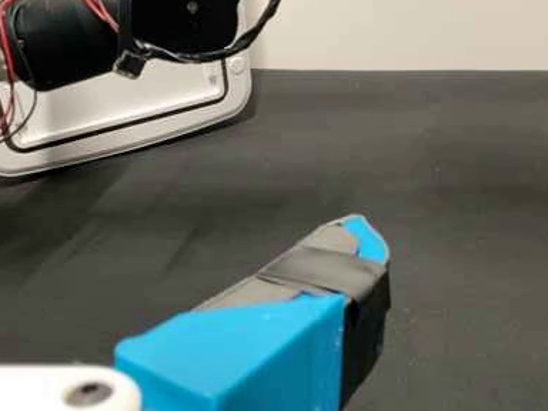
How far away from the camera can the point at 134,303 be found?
387 millimetres

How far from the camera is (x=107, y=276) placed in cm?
41.4

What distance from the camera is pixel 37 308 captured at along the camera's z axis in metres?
0.389

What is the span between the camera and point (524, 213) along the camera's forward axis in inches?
17.46

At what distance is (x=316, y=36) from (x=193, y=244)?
368mm

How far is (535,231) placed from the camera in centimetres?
42.3

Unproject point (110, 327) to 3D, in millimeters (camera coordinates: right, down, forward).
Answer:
(-93, 69, 369)

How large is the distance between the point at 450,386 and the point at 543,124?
0.339 metres

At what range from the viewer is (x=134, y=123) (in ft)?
1.876

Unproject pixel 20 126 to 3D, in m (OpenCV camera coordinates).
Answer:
(-0.196, -0.062, 0.492)

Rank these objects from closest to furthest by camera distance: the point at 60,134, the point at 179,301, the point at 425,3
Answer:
the point at 179,301
the point at 60,134
the point at 425,3

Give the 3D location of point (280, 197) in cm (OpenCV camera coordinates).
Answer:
(0.5, -0.6, 49.0)

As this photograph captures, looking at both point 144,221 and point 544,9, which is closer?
point 144,221

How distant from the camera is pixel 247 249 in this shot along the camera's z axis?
430mm

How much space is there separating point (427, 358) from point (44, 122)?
364 mm

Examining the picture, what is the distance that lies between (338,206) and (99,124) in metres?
0.230

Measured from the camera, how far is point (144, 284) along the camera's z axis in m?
0.403

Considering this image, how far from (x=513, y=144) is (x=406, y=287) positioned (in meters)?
0.222

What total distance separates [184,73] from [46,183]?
159 millimetres

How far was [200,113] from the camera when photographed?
601 mm

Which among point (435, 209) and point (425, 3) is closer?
point (435, 209)

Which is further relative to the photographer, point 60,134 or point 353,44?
point 353,44

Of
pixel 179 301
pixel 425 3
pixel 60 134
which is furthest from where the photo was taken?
pixel 425 3
